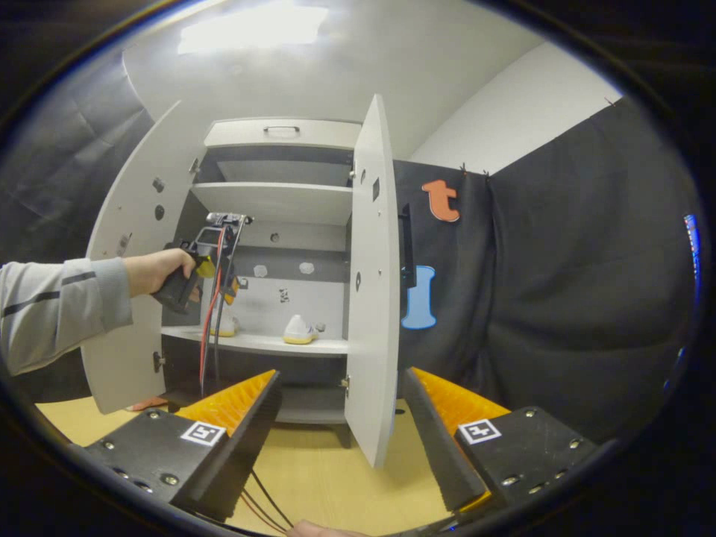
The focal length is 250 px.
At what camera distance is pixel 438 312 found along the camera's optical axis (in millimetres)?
1052

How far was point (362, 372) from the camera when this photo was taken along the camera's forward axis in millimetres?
369

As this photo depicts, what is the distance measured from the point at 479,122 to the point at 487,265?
1.33 meters

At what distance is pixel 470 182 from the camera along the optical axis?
1.21m

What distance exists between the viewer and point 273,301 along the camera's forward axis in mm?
772

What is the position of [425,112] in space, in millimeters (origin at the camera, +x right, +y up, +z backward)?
(683, 1711, -1777)

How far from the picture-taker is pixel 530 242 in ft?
3.04

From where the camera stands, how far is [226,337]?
0.50 meters

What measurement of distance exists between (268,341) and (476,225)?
1.16 meters

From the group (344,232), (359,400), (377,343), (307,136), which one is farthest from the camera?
(344,232)

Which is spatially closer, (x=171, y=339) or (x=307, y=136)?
(x=171, y=339)

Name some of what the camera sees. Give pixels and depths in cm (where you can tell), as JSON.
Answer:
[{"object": "wooden floor", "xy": [312, 485]}, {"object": "shoe cabinet", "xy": [281, 139], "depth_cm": 61.4}, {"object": "grey sleeve", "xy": [54, 310]}]

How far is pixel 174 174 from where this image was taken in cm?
42.5

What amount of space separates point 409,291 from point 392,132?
6.710ft

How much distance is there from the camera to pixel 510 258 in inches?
40.83

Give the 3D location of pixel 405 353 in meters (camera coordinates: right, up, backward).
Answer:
(0.216, -0.425, -0.992)

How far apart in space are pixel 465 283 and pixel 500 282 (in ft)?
0.70

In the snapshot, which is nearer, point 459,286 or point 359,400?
point 359,400
